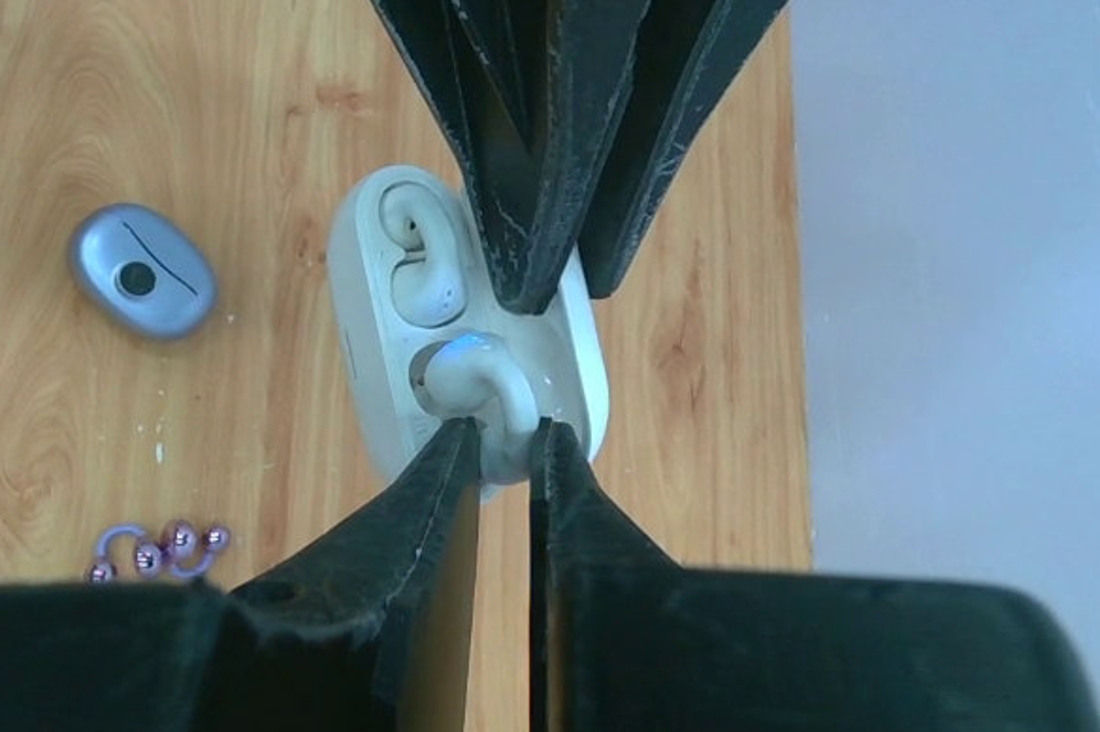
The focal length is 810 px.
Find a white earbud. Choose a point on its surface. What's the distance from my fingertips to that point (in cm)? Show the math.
Where the fingertips would meet: pixel (494, 447), depth ≈ 14.9 cm
White earbud: pixel (426, 279), depth ≈ 14.9 cm
Forward = object depth - fingertip depth = 14.9 - 14.9 = 0.0 cm
Right of the fingertips ≈ -1.2 cm
Down from the fingertips ≈ -3.1 cm
Distance = √(forward² + right² + down²) = √(0.0² + (-1.2)² + (-3.1)²) = 3.3 cm
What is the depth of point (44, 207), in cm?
34.3
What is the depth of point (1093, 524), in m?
0.49
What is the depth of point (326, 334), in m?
0.41
